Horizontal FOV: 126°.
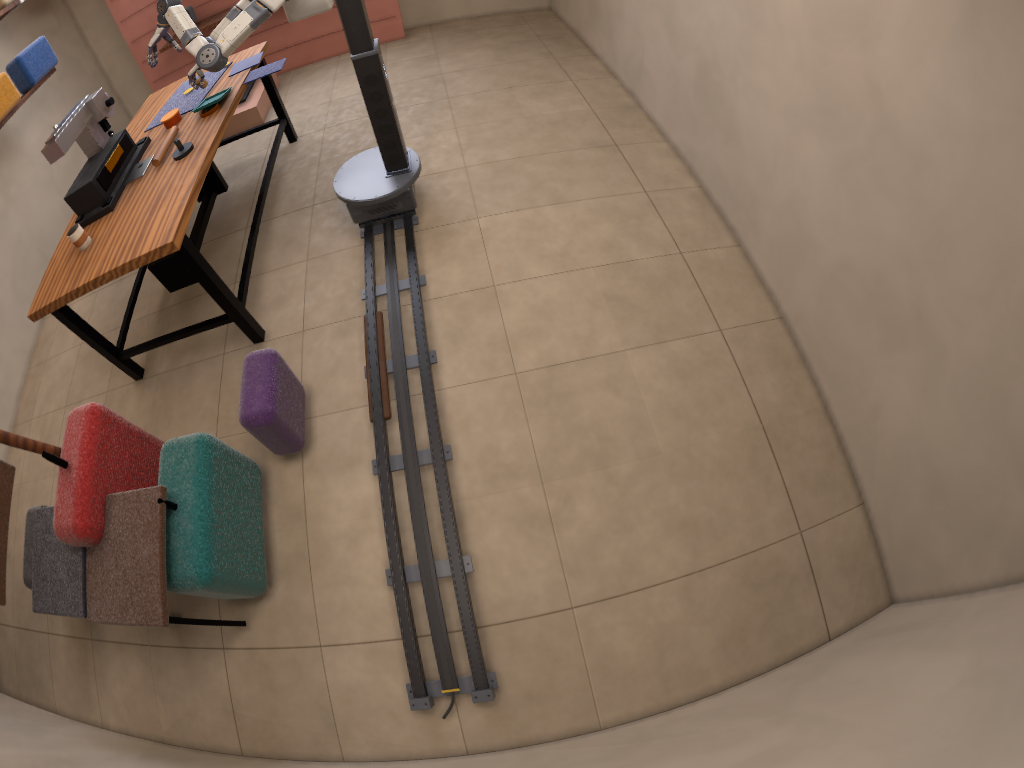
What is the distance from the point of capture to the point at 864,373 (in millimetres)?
1395

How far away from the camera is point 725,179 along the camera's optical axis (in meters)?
2.03

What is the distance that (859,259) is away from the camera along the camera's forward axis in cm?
129.4

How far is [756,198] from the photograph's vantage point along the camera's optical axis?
5.980 feet

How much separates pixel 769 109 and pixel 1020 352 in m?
1.36

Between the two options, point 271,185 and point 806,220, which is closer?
point 806,220

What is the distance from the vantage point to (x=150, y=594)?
1.00m

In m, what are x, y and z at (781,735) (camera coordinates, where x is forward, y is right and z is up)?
(0.730, 0.620, -0.808)

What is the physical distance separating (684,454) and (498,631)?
0.91 meters

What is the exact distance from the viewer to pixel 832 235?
1402 mm

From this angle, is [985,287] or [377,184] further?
[377,184]

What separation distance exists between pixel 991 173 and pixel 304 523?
2.47 m

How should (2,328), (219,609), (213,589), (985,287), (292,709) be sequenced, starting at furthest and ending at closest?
(2,328), (219,609), (292,709), (213,589), (985,287)

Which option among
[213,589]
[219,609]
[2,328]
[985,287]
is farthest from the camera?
[2,328]

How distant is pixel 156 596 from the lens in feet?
3.28

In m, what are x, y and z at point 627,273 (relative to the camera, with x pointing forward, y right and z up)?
(2.014, 0.518, 0.496)

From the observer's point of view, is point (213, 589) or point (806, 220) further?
point (806, 220)

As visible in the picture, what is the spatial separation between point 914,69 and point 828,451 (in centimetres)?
144.1

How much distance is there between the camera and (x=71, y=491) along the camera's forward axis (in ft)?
3.37

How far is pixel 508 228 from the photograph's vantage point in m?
2.18

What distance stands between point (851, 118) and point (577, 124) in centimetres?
180.1

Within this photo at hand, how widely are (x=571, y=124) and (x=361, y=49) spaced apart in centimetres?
151.0

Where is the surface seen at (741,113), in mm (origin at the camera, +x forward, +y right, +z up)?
(1699, 1044, 1230)
